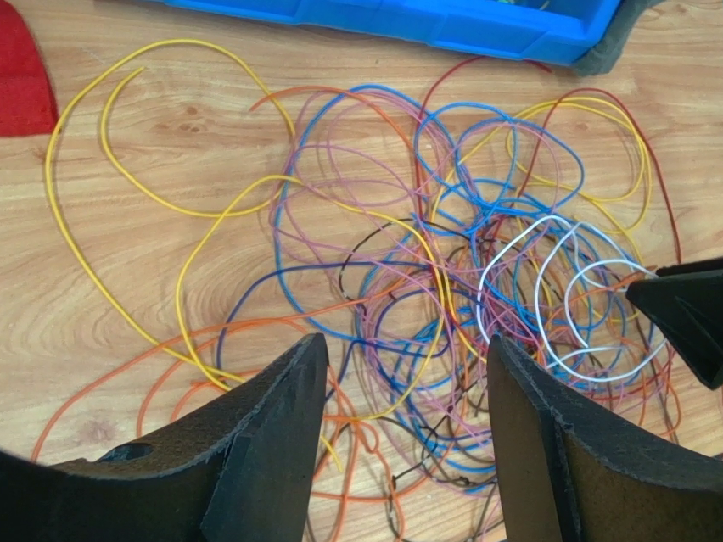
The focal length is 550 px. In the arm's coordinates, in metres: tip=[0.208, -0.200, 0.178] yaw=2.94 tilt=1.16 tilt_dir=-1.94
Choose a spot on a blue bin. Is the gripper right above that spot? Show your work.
Blue bin: pixel (391, 3)
Where the gripper would land: (293, 387)
Error right in the image ~ 0.030 m
Error up in the image ~ 0.210 m
Image right, in the arm's axes = (cos(yaw), sin(yaw)) = (cos(2.94), sin(2.94)) = (-0.980, 0.200)
Image up, in the arm's axes = (-sin(yaw), cos(yaw)) = (-0.200, -0.980)
Move = error right * image right + error up * image up = 0.030 * (-0.980, 0.200) + 0.210 * (-0.200, -0.980) = (-0.071, -0.200) m
Goal = tip + move = (0.208, -0.200) + (-0.071, -0.200) = (0.137, -0.400) m
Length of the move = sqrt((-0.071)**2 + (-0.200)**2) = 0.212 m
Lined up (within 0.02 m)? 0.212 >= 0.02, so no
